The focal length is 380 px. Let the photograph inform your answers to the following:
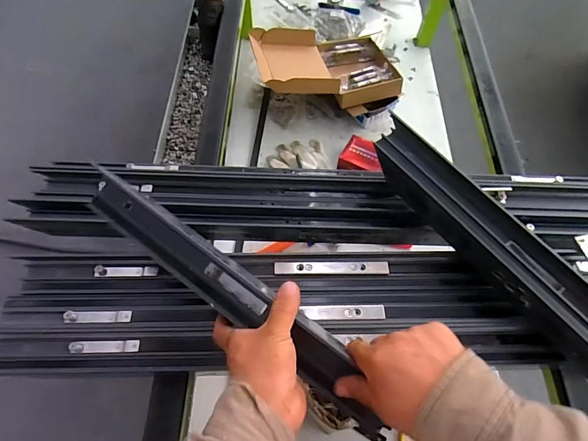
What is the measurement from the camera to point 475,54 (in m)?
0.820

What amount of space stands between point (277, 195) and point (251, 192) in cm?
4.1

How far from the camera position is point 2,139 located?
2.067 meters

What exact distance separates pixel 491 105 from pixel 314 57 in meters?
0.493

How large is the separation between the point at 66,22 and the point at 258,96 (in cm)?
181.4

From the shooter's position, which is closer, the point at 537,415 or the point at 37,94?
the point at 537,415

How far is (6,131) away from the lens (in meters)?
2.084

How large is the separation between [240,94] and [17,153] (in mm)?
1734

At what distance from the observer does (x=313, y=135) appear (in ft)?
3.379

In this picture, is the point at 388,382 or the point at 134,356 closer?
the point at 388,382

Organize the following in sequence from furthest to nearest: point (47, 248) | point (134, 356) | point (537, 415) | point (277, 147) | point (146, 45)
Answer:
point (146, 45) > point (47, 248) > point (277, 147) > point (134, 356) > point (537, 415)

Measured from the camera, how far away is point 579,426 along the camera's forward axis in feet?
0.921

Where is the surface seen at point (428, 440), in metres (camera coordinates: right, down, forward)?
(0.107, 0.174, 0.301)

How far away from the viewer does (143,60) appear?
2.361 meters

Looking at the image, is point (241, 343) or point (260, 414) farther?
point (241, 343)

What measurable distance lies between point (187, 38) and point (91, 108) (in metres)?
1.656

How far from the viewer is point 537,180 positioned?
2.138 feet

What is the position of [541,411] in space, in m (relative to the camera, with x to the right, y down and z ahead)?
(0.184, 0.142, 0.284)

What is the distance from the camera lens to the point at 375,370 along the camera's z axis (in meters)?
0.328

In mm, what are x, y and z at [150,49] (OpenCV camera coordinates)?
(-891, -1056, 2361)

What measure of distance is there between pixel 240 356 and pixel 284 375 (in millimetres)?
46

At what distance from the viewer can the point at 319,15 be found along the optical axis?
46.22 inches

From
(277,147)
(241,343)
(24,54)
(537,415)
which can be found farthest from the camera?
(24,54)
